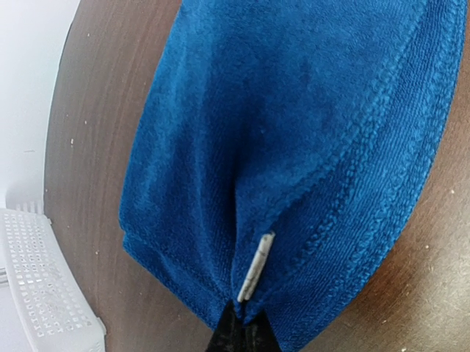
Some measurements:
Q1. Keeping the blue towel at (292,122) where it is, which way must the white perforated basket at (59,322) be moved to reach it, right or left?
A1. Right.

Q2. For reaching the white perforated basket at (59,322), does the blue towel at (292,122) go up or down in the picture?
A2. Down.

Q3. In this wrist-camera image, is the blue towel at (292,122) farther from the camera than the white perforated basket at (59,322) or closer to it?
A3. Closer.

